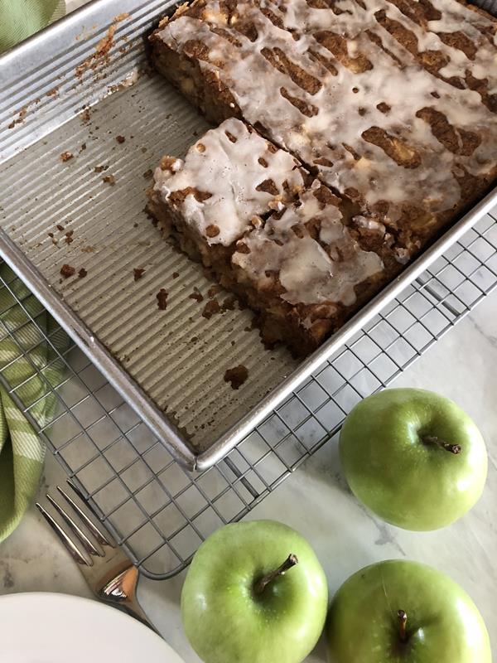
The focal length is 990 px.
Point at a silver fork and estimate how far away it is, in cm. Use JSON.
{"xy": [96, 554], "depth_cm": 54.7}
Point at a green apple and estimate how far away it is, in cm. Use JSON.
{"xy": [412, 458], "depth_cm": 51.6}
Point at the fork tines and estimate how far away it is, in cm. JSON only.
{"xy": [76, 527], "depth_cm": 55.5}
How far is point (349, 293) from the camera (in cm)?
59.1
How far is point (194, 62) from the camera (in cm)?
66.6
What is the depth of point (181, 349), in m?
0.609
